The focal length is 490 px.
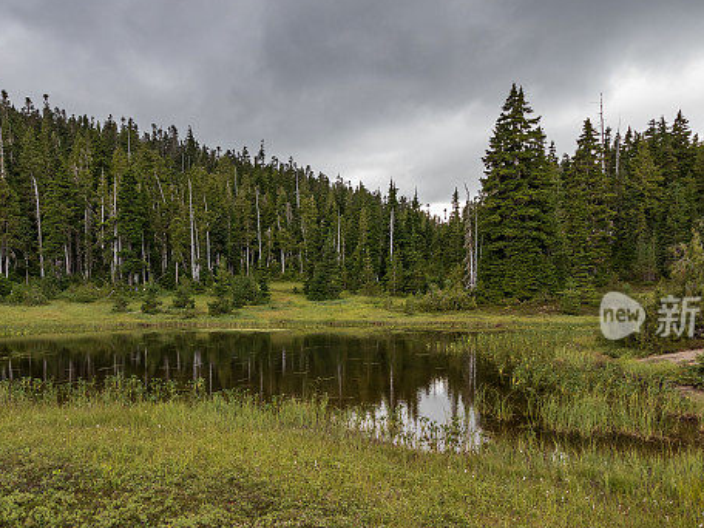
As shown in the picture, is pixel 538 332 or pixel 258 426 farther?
pixel 538 332

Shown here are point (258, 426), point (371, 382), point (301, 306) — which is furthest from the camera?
point (301, 306)

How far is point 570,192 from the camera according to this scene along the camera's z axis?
196ft

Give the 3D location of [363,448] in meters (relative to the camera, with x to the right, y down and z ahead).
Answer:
(0.24, 4.17, 10.61)

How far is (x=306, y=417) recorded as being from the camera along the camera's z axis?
13.2 m

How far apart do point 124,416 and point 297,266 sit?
67.2 metres

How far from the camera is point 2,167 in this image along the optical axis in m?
61.6

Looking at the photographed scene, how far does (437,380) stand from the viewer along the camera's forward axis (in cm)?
2048

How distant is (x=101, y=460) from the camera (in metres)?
8.69

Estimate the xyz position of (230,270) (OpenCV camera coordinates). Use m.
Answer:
(-18.23, 1.40, 72.21)

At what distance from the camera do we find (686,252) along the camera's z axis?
2378cm

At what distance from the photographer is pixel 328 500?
733cm

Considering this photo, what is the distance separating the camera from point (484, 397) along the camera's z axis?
55.9 ft

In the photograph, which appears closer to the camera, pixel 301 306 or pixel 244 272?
pixel 301 306

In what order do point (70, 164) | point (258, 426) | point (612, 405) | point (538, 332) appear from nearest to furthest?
point (258, 426) < point (612, 405) < point (538, 332) < point (70, 164)

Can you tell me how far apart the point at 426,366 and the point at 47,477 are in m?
18.1

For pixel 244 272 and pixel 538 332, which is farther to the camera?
pixel 244 272

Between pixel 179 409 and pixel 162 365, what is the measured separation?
1136 cm

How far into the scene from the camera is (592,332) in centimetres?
3169

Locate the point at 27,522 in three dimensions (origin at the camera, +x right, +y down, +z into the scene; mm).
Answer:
(-4410, 3510, 6045)

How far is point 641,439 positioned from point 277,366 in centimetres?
1525

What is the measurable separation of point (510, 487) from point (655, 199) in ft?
208

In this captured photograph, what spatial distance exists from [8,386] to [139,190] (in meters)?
50.8
